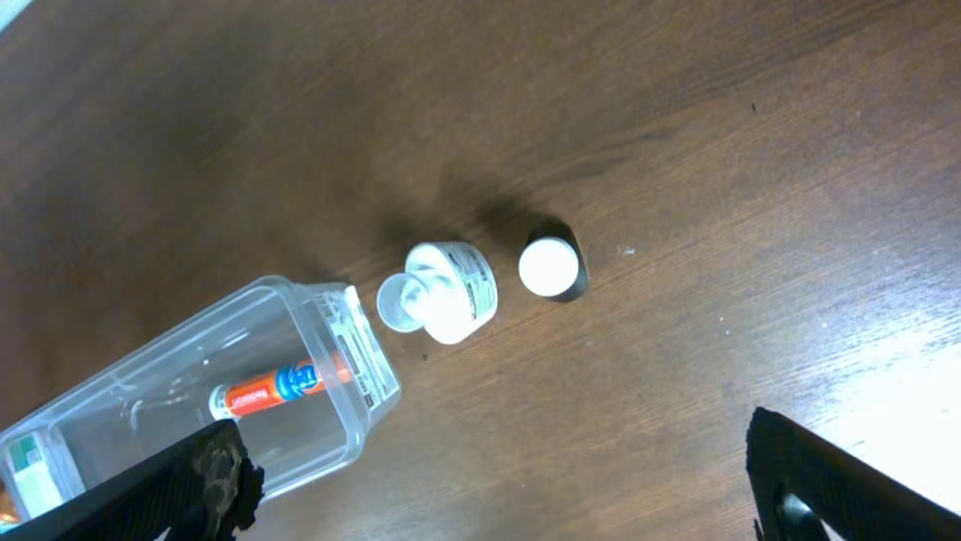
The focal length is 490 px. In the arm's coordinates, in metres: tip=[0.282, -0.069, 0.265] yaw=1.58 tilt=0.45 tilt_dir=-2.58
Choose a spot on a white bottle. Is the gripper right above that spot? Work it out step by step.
White bottle: at (439, 298)
Spot straight below the gripper: (567, 301)
Gap right in the picture ≈ -0.065 m
Gap up in the picture ≈ 0.010 m
Picture right, in the arm's axes = (cos(yaw), sin(yaw)) = (cos(1.58), sin(1.58)) = (-0.009, 1.000)
Picture up, in the arm's axes = (-sin(yaw), cos(yaw)) = (-1.000, -0.009)
Move = gap right × picture right + gap up × picture up = -0.065 × (-0.009, 1.000) + 0.010 × (-1.000, -0.009) = (-0.009, -0.065) m
Goal = tip + move = (0.282, -0.069) + (-0.009, -0.065) = (0.273, -0.134) m
Distance to move = √((-0.009)² + (-0.065)²) = 0.066 m
Lined up (within 0.02 m)? 0.066 ≥ 0.02, so no
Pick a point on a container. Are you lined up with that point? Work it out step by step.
Container: at (305, 337)
Spot straight below the gripper: (567, 301)
Gap right in the picture ≈ -0.155 m
Gap up in the picture ≈ -0.019 m
Picture right, in the arm's axes = (cos(yaw), sin(yaw)) = (cos(1.58), sin(1.58)) = (-0.009, 1.000)
Picture up, in the arm's axes = (-sin(yaw), cos(yaw)) = (-1.000, -0.009)
Move = gap right × picture right + gap up × picture up = -0.155 × (-0.009, 1.000) + (-0.019) × (-1.000, -0.009) = (0.020, -0.155) m
Goal = tip + move = (0.282, -0.069) + (0.020, -0.155) = (0.302, -0.224) m
Distance to move = √(0.020² + (-0.155)²) = 0.156 m
Lined up (within 0.02 m)? 0.156 ≥ 0.02, so no
